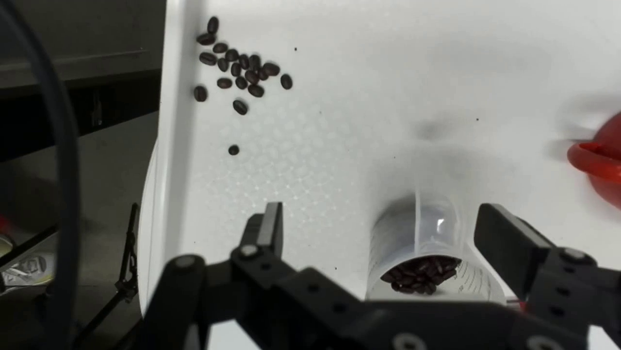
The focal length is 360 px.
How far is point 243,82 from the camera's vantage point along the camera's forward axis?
0.886 ft

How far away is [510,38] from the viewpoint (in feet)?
0.794

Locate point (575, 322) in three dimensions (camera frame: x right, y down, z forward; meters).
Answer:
(0.062, 0.034, 0.083)

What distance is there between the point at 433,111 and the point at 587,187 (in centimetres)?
13.3

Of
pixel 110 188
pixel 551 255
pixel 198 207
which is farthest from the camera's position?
pixel 110 188

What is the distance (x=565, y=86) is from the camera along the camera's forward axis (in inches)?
9.82

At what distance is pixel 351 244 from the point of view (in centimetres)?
30.9

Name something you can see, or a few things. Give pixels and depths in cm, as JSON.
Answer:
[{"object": "white tray", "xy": [310, 160], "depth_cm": 28.6}]

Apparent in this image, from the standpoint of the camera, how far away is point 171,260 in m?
0.110

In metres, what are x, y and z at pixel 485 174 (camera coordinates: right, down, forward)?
(0.136, -0.001, 0.276)

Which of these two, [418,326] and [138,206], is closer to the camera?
[418,326]

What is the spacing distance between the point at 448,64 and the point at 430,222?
116mm

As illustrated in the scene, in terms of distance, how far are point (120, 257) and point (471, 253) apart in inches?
55.36

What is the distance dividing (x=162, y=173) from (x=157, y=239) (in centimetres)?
6.1

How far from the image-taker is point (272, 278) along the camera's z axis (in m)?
0.102

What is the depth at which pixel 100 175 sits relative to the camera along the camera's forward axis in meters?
1.241

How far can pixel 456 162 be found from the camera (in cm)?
27.5

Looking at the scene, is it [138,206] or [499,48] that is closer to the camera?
[499,48]
